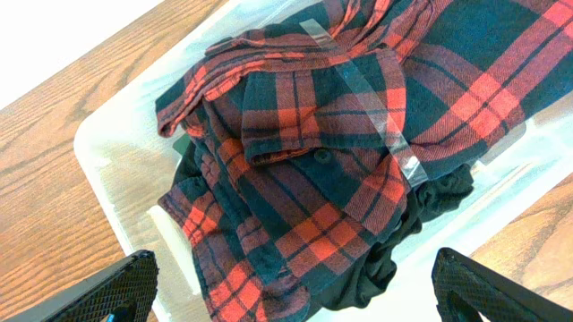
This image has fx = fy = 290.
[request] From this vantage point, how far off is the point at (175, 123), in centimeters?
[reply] The point at (175, 123) sits about 23.2 cm away.
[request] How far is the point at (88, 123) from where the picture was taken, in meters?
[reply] 0.258 m, roughly.
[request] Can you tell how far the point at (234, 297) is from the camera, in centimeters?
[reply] Roughly 18.5 cm from the viewpoint.
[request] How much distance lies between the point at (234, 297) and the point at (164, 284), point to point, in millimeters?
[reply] That's roughly 78 mm.
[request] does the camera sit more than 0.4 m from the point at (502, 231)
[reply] No
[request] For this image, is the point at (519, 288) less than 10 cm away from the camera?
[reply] Yes
